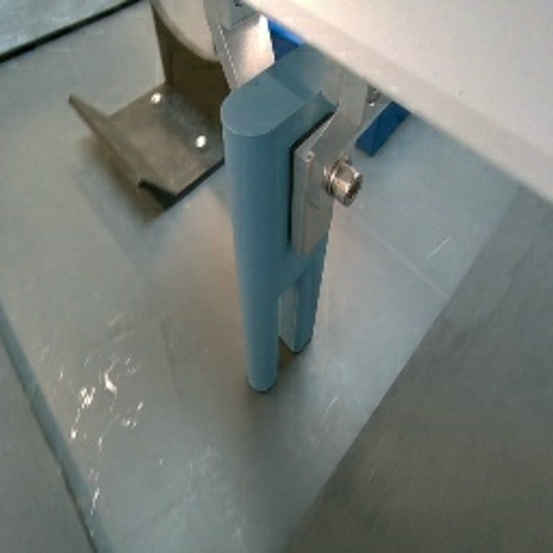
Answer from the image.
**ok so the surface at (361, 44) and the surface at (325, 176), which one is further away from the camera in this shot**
The surface at (325, 176)

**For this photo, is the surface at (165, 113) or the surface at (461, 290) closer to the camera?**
The surface at (461, 290)

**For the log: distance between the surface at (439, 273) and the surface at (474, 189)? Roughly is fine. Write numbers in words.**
Nine centimetres

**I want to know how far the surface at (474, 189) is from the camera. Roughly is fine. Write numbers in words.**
Thirty-one centimetres

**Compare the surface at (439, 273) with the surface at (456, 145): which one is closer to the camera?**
The surface at (439, 273)

